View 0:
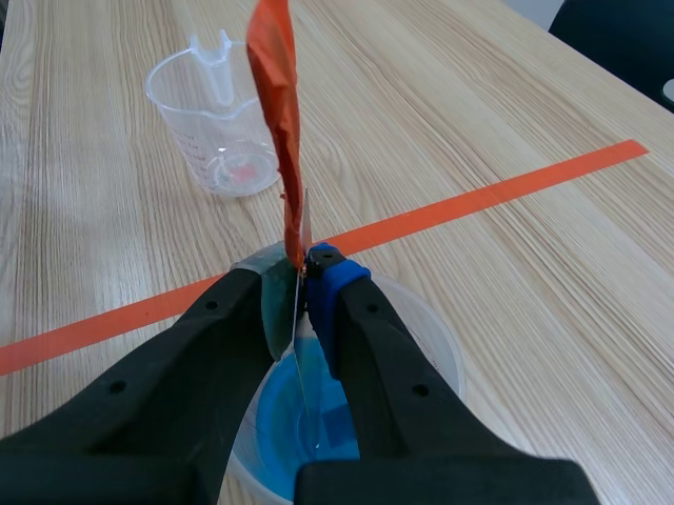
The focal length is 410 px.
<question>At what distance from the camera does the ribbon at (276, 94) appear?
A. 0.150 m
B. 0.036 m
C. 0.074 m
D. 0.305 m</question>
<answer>C</answer>
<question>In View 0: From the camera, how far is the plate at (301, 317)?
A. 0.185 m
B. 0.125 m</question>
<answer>B</answer>
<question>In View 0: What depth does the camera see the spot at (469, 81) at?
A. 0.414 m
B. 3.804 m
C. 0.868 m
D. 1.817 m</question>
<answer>A</answer>
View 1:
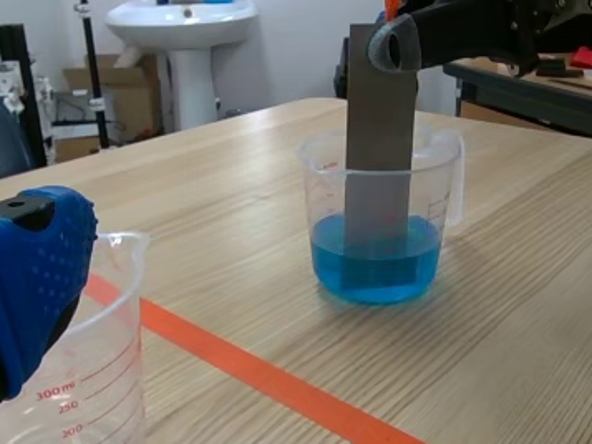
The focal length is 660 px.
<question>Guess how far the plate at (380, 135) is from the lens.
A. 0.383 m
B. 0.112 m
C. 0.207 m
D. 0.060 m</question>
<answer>A</answer>
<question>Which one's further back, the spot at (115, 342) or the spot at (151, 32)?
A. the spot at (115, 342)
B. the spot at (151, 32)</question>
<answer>B</answer>
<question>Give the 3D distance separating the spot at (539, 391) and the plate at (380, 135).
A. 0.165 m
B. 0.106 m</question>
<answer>A</answer>
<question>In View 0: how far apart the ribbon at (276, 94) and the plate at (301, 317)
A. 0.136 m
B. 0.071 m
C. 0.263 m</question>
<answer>B</answer>
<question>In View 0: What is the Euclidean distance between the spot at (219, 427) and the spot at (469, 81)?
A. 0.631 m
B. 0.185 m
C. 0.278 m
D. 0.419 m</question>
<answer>D</answer>
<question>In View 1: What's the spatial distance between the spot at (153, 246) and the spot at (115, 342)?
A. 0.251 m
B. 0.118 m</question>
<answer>A</answer>
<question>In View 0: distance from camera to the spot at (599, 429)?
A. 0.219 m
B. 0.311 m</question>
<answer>A</answer>
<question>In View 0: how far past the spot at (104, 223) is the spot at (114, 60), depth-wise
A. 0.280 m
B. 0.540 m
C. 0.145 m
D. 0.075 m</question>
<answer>C</answer>
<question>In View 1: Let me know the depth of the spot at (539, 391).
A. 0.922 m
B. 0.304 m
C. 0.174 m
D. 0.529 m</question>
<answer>B</answer>
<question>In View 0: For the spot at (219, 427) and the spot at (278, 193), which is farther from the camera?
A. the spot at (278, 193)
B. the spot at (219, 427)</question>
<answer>A</answer>
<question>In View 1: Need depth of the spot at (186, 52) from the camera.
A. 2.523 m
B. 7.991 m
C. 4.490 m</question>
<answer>A</answer>
